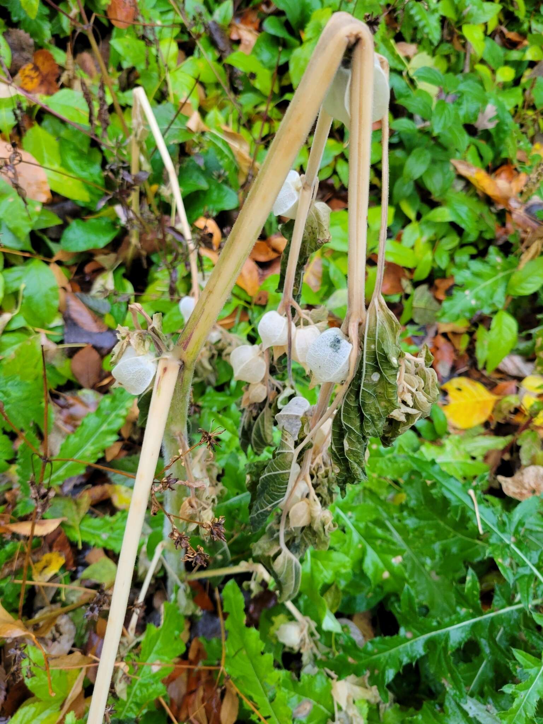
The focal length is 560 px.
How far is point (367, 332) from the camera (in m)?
0.27
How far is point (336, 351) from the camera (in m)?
0.27
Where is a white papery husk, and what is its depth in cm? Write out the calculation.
Location: (343, 95)
Opposite edges: (323, 103), (388, 86)
Apparent size = sqrt((388 - 323)^2 + (103 - 86)^2) = 67 px
Real size: about 3.0 cm
Depth = focal length * real size / apparent size = 560 * 3.0 / 67 = 25.1 cm
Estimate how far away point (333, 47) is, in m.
0.22
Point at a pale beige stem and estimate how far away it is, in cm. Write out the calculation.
Location: (272, 174)
Opposite edges: (182, 354), (350, 18)
Apparent size = sqrt((350 - 182)^2 + (354 - 18)^2) = 376 px
Real size: about 16.4 cm
Depth = focal length * real size / apparent size = 560 * 16.4 / 376 = 24.4 cm
